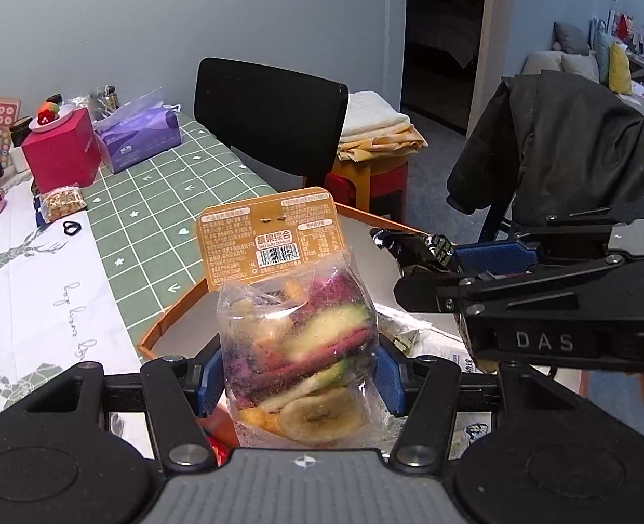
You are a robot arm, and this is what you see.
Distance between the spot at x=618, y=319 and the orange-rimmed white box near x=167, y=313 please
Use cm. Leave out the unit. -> 26.9
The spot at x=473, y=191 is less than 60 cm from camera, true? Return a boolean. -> False
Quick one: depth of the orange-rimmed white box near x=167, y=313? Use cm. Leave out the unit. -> 26.8
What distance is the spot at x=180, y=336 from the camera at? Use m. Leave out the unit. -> 0.289
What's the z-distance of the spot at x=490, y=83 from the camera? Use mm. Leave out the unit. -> 2021
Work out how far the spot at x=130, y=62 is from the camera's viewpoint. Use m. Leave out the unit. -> 0.787
